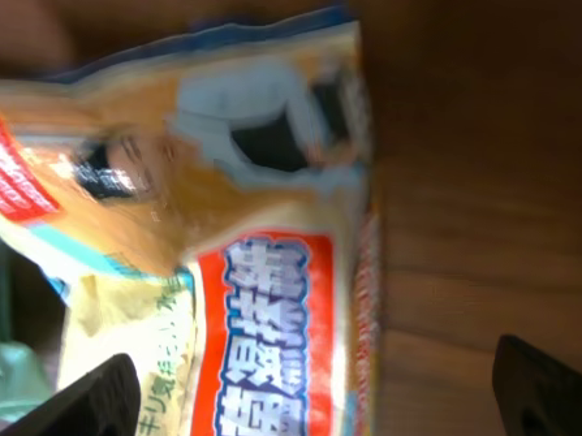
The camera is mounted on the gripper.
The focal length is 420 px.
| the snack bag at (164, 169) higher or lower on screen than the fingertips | higher |
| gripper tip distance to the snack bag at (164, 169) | 6.3 cm |
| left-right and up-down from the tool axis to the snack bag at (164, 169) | left: 3.6 cm, up: 3.9 cm |
